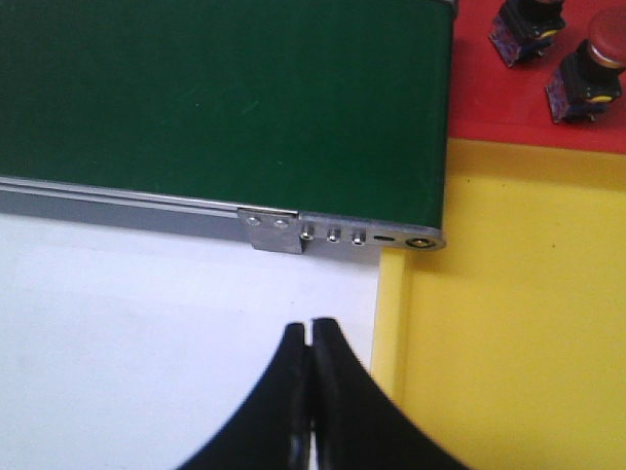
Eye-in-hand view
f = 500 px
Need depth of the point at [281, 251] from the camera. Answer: Approx. 33.4 cm
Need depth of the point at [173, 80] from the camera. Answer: Approx. 29.8 cm
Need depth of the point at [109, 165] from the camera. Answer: Approx. 28.2 cm
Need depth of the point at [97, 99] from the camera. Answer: Approx. 29.5 cm
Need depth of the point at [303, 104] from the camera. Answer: Approx. 29.1 cm
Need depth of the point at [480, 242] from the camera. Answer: Approx. 33.3 cm
